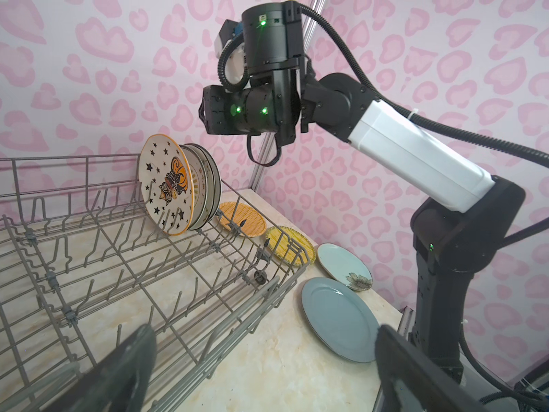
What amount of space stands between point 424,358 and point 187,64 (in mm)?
706

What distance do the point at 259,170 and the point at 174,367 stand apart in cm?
78.1

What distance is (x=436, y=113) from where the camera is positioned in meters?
0.68

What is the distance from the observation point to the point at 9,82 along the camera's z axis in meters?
0.38

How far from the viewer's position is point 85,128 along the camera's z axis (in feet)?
1.61

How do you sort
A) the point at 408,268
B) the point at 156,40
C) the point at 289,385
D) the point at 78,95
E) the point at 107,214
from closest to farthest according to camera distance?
1. the point at 289,385
2. the point at 78,95
3. the point at 156,40
4. the point at 107,214
5. the point at 408,268

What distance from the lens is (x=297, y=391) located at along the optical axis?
0.43 metres

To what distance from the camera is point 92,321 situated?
0.37 meters

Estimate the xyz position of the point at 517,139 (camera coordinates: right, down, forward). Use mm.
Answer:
(592, -151, 594)

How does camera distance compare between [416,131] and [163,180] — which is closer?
[416,131]

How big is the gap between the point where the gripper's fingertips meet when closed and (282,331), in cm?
46.9

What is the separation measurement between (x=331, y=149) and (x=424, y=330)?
1.989ft

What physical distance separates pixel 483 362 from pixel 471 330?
86 millimetres

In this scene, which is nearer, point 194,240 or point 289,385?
point 289,385

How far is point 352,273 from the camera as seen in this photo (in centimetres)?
79.2

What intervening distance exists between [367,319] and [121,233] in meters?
0.67

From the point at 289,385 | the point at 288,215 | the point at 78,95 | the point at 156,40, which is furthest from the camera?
the point at 288,215

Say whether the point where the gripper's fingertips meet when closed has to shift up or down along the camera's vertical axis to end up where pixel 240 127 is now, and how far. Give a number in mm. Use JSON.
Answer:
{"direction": "up", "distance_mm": 158}

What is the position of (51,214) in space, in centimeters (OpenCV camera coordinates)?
(-53.0, 1.8, 52.0)

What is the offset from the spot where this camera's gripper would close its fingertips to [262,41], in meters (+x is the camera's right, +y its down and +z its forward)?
(-0.008, -0.219, 0.156)

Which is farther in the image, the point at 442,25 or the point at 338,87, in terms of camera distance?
the point at 442,25

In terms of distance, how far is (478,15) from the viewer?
0.60m

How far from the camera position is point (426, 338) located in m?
0.40

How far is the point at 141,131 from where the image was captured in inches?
23.12

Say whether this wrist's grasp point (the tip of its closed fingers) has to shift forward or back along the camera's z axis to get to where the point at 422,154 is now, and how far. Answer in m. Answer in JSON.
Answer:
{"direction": "forward", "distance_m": 0.192}

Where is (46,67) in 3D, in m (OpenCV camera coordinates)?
(-0.421, -0.240, 0.403)

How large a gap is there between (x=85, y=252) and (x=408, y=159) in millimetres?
593
